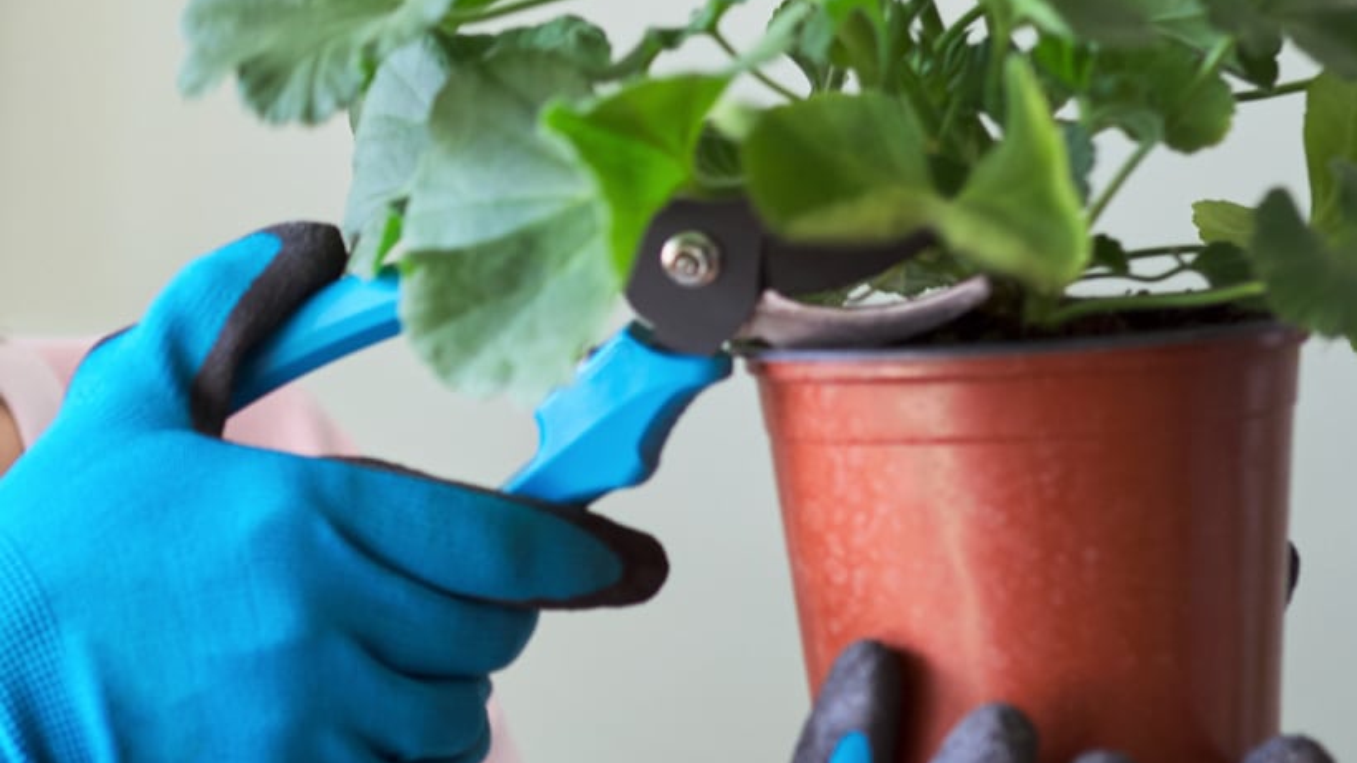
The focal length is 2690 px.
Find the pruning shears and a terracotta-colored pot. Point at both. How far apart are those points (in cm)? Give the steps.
Pruning shears: at (661, 340), depth ≈ 62.9 cm
Terracotta-colored pot: at (1051, 538), depth ≈ 60.9 cm
Difference in the image plane ≈ 10.1 cm
Depth difference = 62.9 − 60.9 = 2.0 cm
Total distance = √(difference in the image plane² + depth difference²) = √(10.1² + 2.0²) = 10.3 cm
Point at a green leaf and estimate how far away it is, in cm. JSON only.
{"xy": [508, 220], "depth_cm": 58.6}
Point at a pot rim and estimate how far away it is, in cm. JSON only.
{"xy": [1035, 346], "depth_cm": 59.6}
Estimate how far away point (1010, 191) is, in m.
0.537
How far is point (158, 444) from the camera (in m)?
0.732
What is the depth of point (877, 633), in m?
0.630
